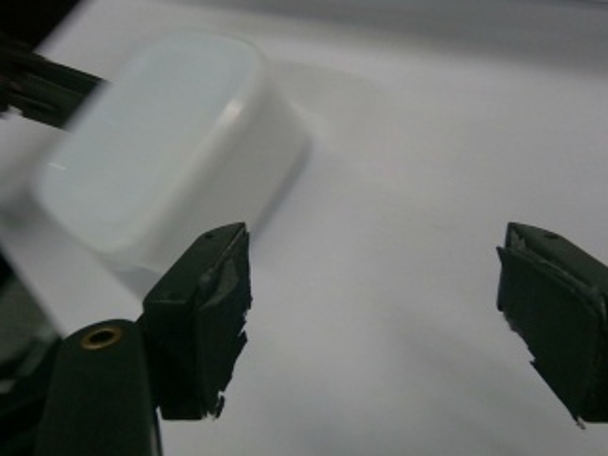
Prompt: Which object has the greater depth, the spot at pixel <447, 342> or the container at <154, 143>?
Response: the container at <154, 143>

